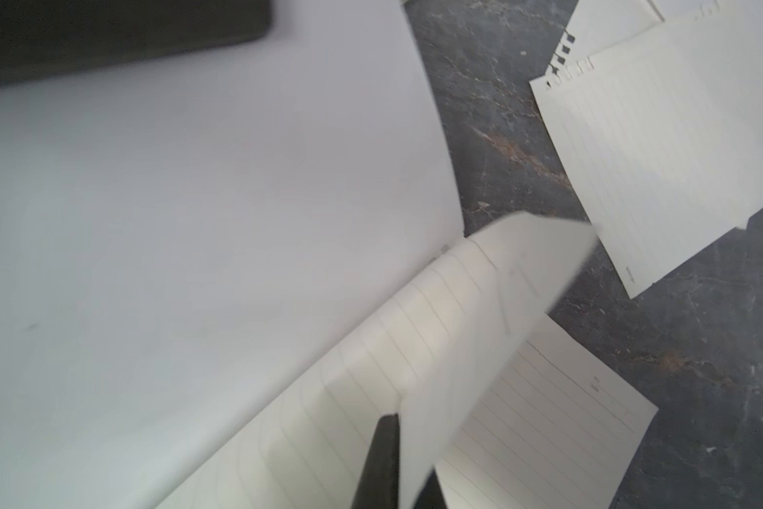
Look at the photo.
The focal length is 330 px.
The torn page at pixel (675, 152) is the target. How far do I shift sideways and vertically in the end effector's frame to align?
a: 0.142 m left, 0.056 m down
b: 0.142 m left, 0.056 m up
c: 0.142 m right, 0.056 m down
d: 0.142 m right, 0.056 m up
d

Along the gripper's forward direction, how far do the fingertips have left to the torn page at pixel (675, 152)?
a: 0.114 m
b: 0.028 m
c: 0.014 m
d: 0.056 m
a

